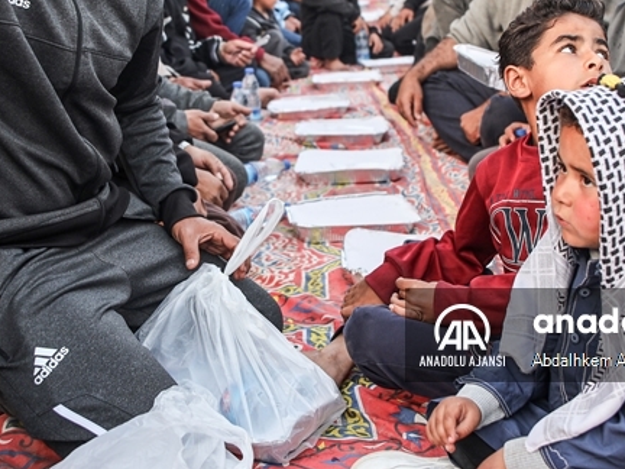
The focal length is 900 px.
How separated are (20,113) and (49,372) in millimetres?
624

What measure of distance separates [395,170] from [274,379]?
7.13 ft

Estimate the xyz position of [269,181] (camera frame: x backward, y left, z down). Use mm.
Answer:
(-4446, 214, -265)

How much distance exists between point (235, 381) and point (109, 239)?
0.52 metres

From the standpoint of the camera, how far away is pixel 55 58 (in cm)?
213

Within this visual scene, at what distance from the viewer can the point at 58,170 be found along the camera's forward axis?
222 cm

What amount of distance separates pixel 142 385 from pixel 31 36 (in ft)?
2.81

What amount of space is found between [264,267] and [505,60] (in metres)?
1.24

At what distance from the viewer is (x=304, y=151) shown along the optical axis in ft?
15.1

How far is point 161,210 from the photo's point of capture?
8.38ft

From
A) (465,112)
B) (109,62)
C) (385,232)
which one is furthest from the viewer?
(465,112)

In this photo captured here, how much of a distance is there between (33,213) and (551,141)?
48.6 inches

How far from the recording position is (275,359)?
225 cm

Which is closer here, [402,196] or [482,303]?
[482,303]

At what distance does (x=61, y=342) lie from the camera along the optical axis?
2.00 meters

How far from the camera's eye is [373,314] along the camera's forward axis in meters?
2.39

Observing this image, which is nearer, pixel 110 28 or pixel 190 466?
pixel 190 466

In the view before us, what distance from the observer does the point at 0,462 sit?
84.0 inches

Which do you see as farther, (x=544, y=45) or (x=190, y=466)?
(x=544, y=45)

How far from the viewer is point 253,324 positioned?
226 centimetres

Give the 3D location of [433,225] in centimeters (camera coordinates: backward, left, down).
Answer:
(-368, -49, -4)

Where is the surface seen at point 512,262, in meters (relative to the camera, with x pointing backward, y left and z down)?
(-2.45, -0.54, 0.07)

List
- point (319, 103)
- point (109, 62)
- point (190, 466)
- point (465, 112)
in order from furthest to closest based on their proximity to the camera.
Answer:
point (319, 103), point (465, 112), point (109, 62), point (190, 466)
